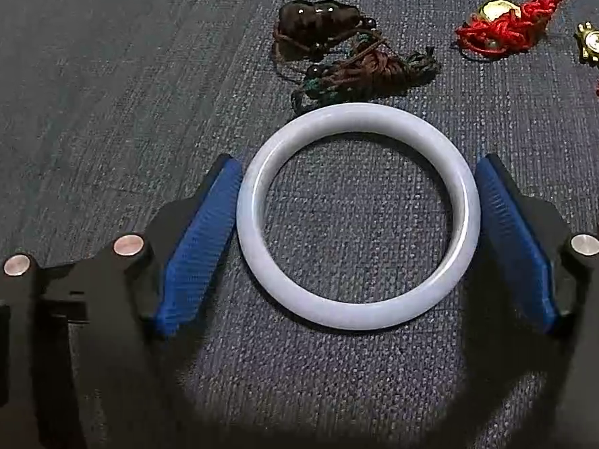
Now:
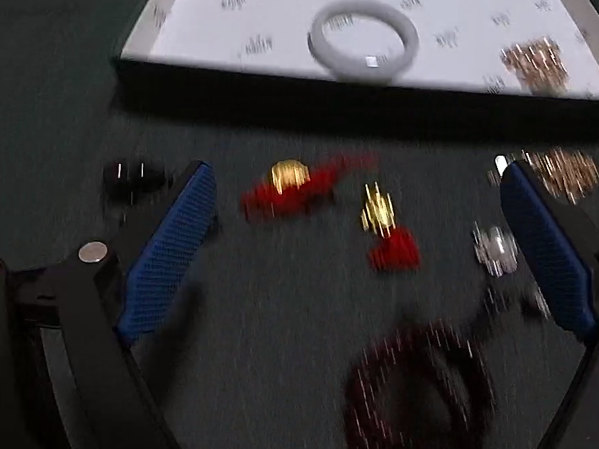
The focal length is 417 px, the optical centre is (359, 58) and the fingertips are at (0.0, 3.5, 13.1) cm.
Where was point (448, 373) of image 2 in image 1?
out of view
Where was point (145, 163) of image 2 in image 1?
[334, 2]
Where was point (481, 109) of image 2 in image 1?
out of view
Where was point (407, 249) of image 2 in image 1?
out of view
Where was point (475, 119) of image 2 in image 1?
out of view
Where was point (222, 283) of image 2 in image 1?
[456, 115]
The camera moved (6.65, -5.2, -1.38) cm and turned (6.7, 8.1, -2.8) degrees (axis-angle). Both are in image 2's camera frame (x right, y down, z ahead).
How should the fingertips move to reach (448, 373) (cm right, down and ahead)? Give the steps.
Same point in image 1: out of view, so can't triangulate
Depth ≈ 12.8 cm
Right of the camera ≈ 3.5 cm
Down from the camera ≈ 12.6 cm
Offset = (right, down, depth) - fingertips = (3.5, 12.6, 12.8) - (0.0, 3.5, 13.1) = (3.5, 9.1, -0.3) cm
Between the fingers? no
